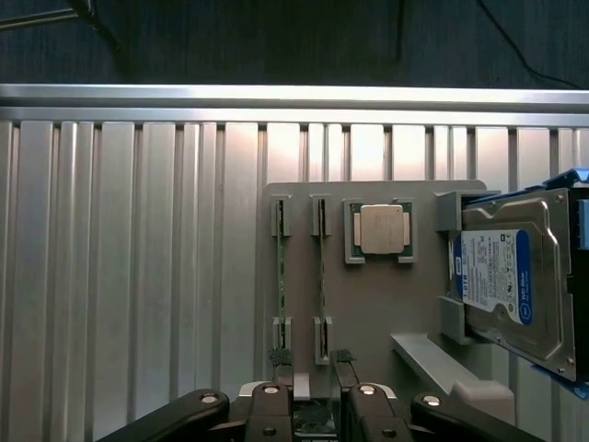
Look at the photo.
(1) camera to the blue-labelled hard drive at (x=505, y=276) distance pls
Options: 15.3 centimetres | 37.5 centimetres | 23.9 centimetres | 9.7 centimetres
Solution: 23.9 centimetres
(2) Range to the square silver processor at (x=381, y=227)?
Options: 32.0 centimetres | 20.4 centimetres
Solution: 32.0 centimetres
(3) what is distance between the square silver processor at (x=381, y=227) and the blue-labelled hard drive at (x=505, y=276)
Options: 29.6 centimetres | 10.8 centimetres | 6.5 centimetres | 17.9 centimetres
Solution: 10.8 centimetres
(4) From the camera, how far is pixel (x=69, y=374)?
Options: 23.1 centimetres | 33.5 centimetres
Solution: 33.5 centimetres
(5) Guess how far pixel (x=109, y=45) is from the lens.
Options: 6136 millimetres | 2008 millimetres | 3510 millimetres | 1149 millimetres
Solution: 1149 millimetres
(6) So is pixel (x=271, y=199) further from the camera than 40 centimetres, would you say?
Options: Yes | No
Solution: No
